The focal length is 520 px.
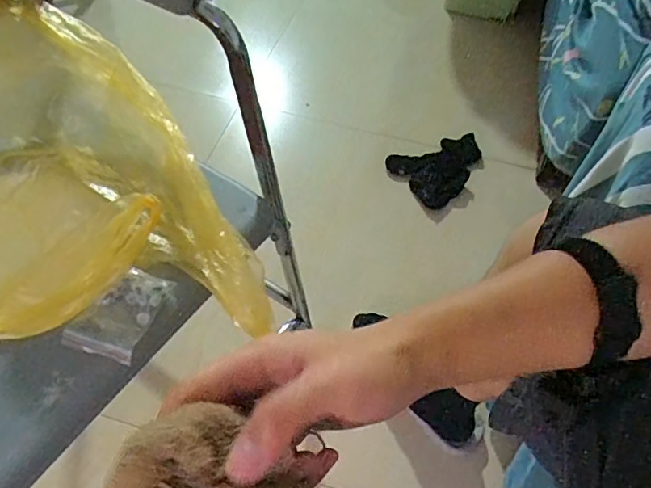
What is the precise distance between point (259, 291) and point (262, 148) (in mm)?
167

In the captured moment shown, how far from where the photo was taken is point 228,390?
0.857 ft

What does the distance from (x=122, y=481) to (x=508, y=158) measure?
1131 millimetres

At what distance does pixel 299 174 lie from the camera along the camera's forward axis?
3.674ft

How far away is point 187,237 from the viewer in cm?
50.9

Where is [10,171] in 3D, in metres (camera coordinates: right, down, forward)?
(-0.361, -0.083, 0.592)

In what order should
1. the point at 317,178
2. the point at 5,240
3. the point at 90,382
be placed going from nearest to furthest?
the point at 90,382, the point at 5,240, the point at 317,178

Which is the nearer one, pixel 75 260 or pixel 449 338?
pixel 449 338

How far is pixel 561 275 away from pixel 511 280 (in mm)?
29

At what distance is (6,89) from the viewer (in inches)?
23.01

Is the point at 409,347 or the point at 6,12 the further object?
the point at 6,12

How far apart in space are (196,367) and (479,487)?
494 millimetres

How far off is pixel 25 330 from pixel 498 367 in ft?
1.395

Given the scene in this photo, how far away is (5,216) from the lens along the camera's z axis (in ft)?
1.857

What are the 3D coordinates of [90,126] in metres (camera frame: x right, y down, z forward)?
(-0.274, -0.137, 0.601)

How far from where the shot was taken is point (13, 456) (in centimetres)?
42.3

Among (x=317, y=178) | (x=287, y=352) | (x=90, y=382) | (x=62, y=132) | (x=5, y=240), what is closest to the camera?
(x=287, y=352)

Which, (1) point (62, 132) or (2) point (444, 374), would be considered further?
(1) point (62, 132)

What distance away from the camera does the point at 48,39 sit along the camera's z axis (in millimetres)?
583

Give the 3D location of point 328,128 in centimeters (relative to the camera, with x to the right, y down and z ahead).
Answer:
(0.6, -26.6, 118.6)

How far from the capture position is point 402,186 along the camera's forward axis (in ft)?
3.699

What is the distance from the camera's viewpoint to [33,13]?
571mm

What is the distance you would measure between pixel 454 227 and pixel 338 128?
350 mm
